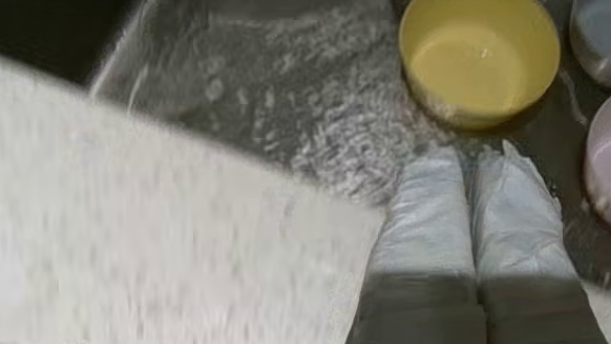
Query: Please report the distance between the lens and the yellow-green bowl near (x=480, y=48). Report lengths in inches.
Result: 19.3 inches.
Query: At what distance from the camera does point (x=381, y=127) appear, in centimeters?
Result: It's about 49.4 centimeters away.
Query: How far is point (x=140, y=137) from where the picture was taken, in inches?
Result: About 10.0 inches.
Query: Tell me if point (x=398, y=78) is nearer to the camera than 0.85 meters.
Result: Yes.
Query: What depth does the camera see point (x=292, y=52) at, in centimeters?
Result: That's 52.2 centimeters.
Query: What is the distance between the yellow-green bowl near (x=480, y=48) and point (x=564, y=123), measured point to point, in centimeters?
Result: Just about 8.2 centimeters.
